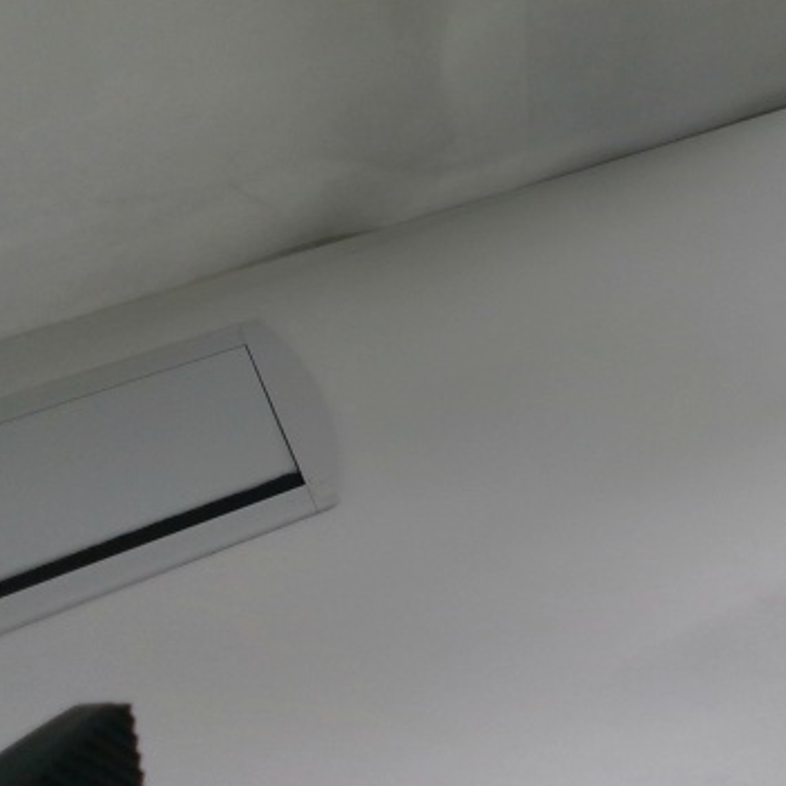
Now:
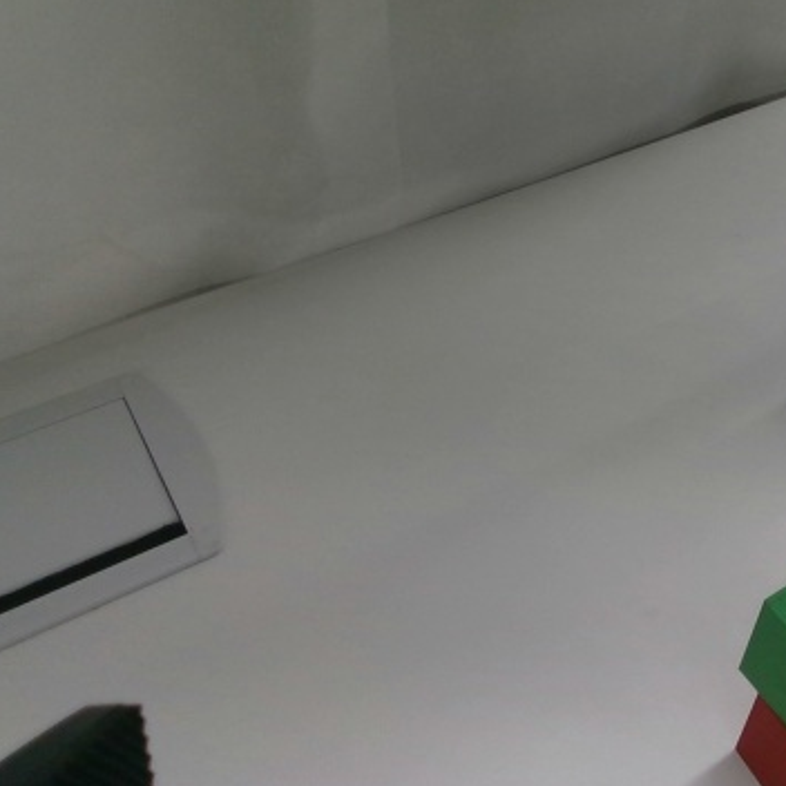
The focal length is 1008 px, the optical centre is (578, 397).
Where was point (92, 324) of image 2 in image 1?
[216, 270]
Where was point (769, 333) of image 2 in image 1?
out of view
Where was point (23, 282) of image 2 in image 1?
[154, 225]
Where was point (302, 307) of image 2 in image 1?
[421, 263]
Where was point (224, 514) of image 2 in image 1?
[341, 467]
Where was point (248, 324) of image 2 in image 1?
[368, 278]
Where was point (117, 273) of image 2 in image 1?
[243, 221]
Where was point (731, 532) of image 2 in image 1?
out of view
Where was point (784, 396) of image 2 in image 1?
out of view
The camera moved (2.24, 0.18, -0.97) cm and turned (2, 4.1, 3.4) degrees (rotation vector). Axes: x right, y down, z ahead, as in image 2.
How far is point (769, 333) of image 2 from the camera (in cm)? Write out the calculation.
Match in image 1: out of view, so can't triangulate
Estimated depth ≈ 52.0 cm
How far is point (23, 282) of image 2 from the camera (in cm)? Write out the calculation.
Match in image 1: (154, 225)
Lens distortion: small
Without the rotation = (154, 225) rotated by (-2, -4.1, -3.4) degrees = (60, 284)
Parallax in x = 60 - 23 = 37 px
Pixels from centre = 60 - 578 = -518 px
Depth = (focal length * move right - pixels from centre * move ahead) / parallax = (1008 * 2.24 - (-518) * (-0.97)) / 37 = (2257.92 - 502.46) / 37 = 1755.46 / 37 = 47.4 cm
